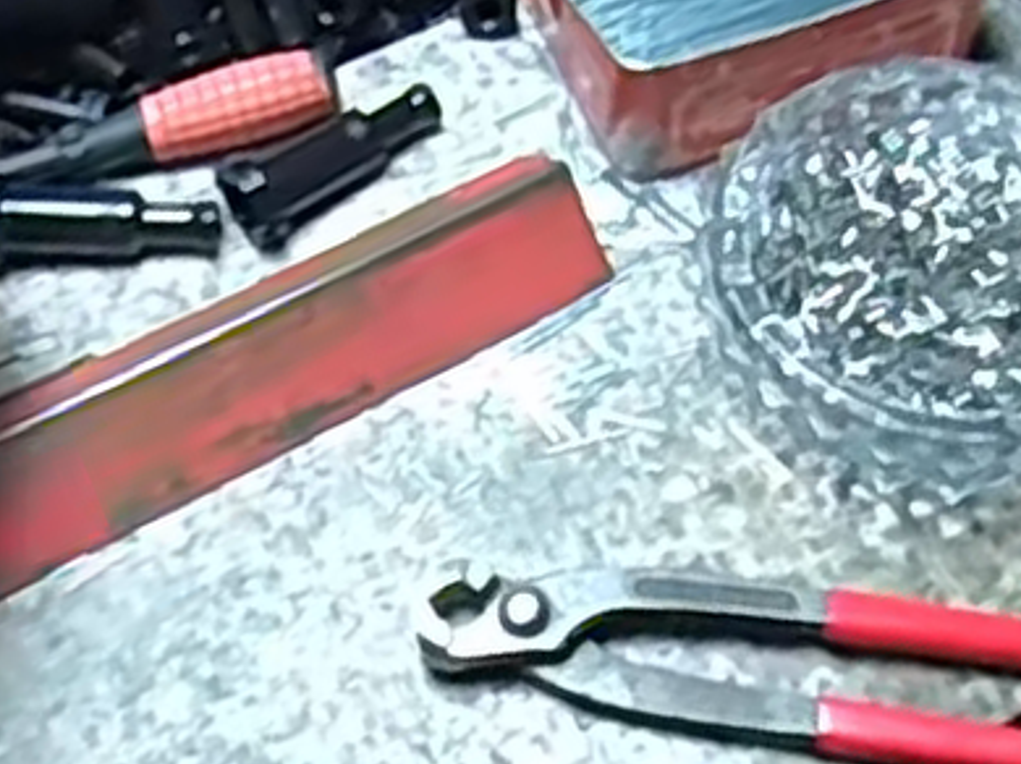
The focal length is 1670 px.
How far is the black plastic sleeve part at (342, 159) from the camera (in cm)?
46.9
